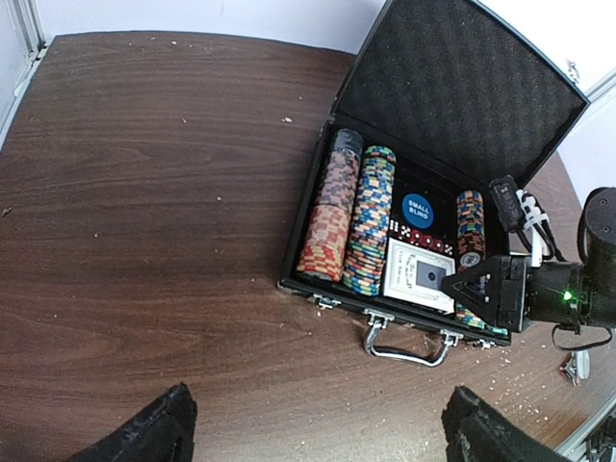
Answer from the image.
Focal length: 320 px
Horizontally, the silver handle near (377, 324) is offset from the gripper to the right.
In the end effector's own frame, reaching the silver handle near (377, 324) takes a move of 5.6 cm to the right, 11.2 cm down and 17.9 cm forward.
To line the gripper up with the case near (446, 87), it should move 14.9 cm to the right and 11.5 cm up.
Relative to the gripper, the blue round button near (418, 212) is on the right.
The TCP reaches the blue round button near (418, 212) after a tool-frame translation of 12.3 cm to the right, 4.2 cm down and 30.9 cm forward.
